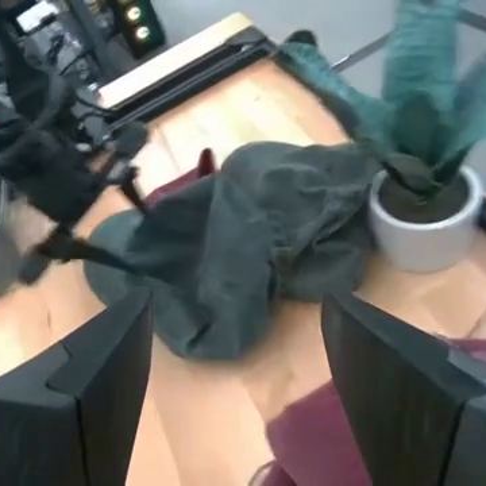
- lateral move to align with the white pot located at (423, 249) (cm): 20 to the right
- the grey hat located at (255, 236) L/R of the jaws: right
